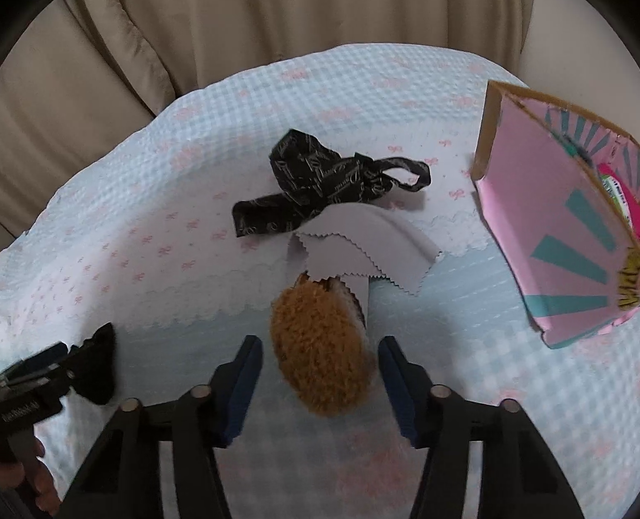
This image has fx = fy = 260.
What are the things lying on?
They are lying on a pale, patterned cloth.

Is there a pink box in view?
Yes, there is an open box with a pink side on the right.

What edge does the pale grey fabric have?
A zigzag edge

Camera distance of the brown fuzzy plush @ (322,354)?
About 11.2 cm.

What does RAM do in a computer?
RAM temporarily holds the data and programs the computer is using.

Distance, the surface at (242,136) to the brown fuzzy plush @ (322,354)?
About 29.6 cm, straight-line.

